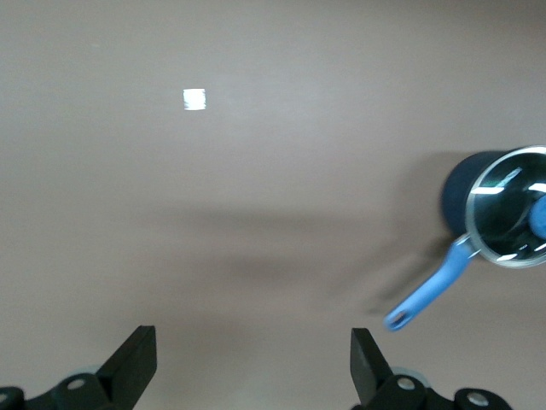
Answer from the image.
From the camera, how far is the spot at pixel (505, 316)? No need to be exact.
23 in
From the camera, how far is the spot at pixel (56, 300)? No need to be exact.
22 in
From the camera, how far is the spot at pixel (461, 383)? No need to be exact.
23 in
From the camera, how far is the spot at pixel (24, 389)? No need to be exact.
23 in
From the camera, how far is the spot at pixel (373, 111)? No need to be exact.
20 in
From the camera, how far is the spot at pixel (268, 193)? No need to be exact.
21 in
